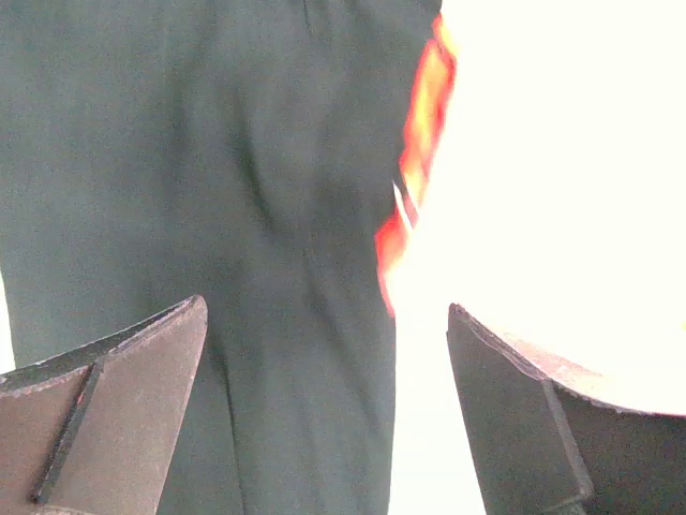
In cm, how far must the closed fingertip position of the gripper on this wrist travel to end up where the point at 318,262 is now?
13.0

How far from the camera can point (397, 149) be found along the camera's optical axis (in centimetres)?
28.6

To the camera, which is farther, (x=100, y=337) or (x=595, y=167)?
(x=595, y=167)

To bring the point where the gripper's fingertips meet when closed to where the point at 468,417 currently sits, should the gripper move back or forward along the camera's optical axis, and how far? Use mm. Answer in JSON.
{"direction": "back", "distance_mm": 29}

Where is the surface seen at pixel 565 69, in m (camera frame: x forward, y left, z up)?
(0.268, -0.145, 0.123)

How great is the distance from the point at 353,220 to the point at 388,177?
0.126 feet

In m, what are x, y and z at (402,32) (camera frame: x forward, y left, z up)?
(0.270, -0.040, 0.147)

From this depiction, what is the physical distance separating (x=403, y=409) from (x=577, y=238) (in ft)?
0.613

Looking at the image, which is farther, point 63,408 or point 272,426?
point 272,426

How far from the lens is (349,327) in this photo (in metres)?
0.300

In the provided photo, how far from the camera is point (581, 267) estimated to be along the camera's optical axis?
0.316m

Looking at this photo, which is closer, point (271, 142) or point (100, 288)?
point (100, 288)

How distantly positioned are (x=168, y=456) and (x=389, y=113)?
23.6cm

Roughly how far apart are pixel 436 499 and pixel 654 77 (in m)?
0.387

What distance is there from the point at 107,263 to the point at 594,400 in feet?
0.752

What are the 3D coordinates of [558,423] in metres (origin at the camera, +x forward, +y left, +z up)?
(0.071, -0.037, -0.028)

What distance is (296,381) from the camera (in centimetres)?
28.9

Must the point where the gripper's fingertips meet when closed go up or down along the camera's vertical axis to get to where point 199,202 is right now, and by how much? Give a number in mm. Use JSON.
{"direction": "up", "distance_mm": 51}

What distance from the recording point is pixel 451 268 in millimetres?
260

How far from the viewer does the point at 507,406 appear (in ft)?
0.305

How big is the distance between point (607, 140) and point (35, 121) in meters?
0.351

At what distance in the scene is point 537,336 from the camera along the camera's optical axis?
0.313m

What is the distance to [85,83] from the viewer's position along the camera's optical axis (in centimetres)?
20.2

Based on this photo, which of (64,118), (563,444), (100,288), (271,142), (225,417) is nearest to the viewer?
(563,444)

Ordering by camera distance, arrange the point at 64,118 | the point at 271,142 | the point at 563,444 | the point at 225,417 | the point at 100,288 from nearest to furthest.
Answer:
the point at 563,444 → the point at 64,118 → the point at 100,288 → the point at 271,142 → the point at 225,417

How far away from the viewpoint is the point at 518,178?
0.267 metres

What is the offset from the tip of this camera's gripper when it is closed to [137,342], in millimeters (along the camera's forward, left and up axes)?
(-48, 43, -2)
